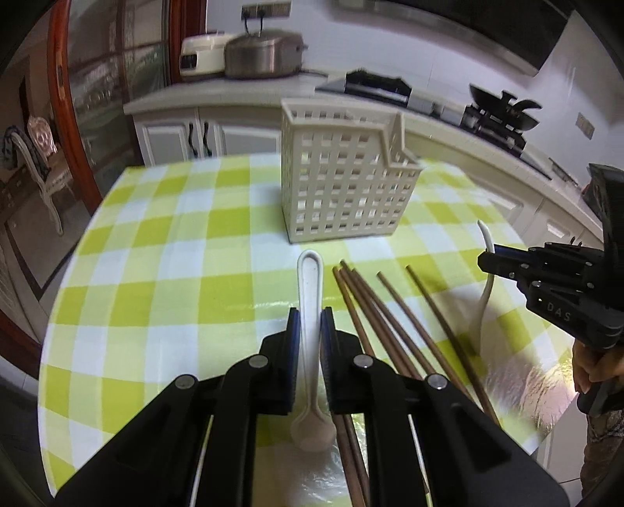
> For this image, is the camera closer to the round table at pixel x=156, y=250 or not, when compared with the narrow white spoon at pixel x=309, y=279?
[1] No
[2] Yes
1
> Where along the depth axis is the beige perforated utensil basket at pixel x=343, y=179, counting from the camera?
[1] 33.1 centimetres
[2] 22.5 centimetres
2
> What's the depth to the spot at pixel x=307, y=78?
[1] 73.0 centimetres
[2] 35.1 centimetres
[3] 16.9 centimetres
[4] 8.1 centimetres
1
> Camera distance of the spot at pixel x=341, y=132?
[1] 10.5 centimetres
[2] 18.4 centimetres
2
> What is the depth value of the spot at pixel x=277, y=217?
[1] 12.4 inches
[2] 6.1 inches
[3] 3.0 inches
1
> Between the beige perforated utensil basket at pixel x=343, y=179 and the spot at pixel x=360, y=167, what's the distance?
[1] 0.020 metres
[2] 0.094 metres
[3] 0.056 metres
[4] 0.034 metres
1
